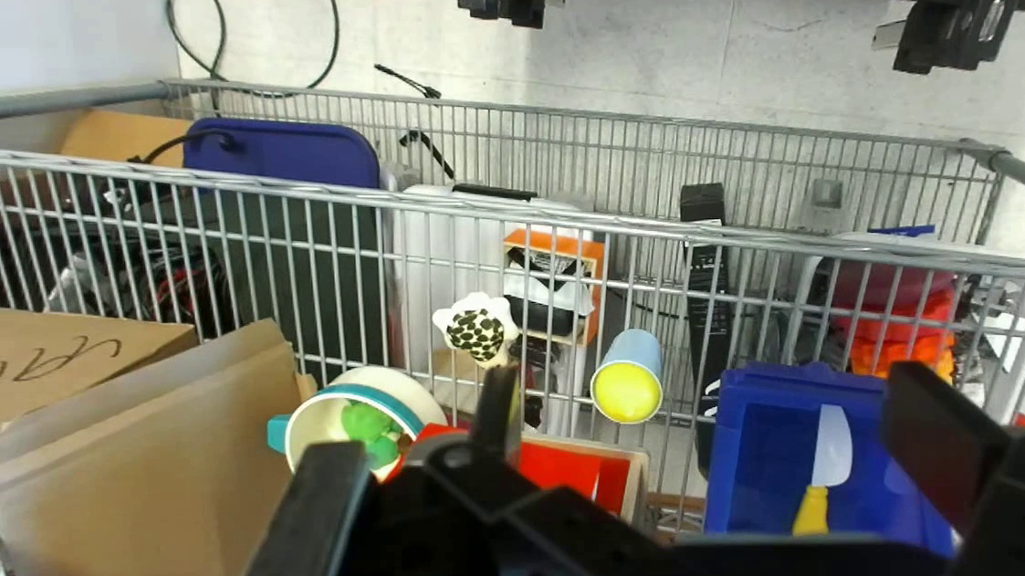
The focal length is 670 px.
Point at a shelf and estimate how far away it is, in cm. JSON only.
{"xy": [640, 227], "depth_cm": 48.4}
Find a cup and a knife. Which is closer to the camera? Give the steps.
Cup: at (630, 374), depth ≈ 43.9 cm
Knife: at (832, 451), depth ≈ 49.1 cm
Comparison: 43.9 < 49.1
Closer to the camera: cup
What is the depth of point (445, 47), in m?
1.15
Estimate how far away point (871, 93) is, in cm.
104.6
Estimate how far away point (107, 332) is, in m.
0.58
